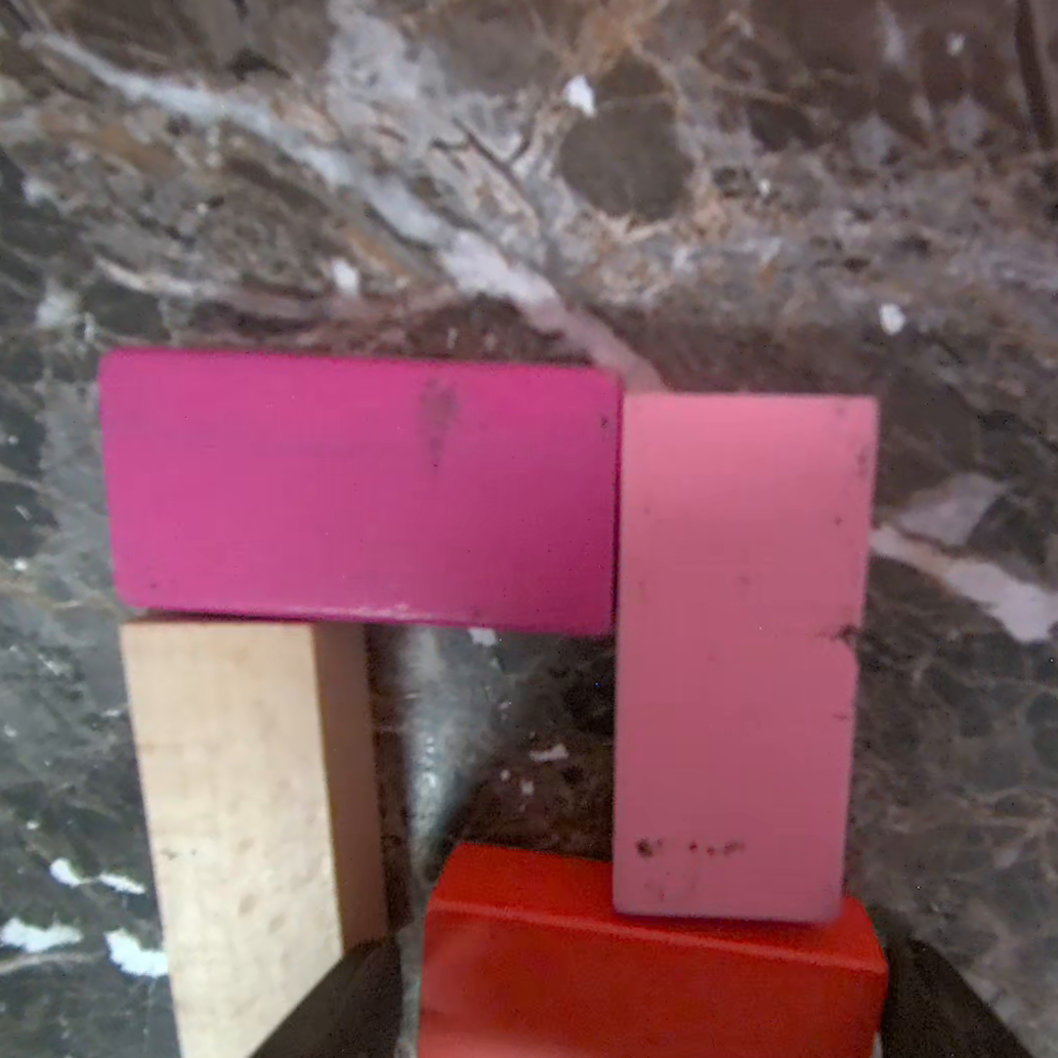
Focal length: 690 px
check: width of the pink block near <748, 476> < 4.3 cm? (yes/no)
=> Yes
The length of the pink block near <748, 476> is what?
=> 6.0 cm
Work out how far the tan side block near <249, 699> is from the camera's viewpoint.
=> 8.5 cm
